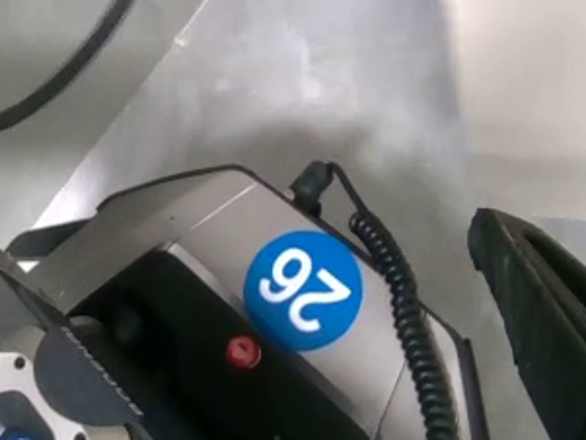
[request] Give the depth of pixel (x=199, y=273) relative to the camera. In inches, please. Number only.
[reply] 21.1
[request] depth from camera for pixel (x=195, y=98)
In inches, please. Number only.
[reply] 35.2
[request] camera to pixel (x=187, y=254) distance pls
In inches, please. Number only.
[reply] 21.6
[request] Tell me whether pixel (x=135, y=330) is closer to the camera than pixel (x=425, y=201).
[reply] Yes.
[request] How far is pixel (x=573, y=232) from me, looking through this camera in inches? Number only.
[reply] 27.3
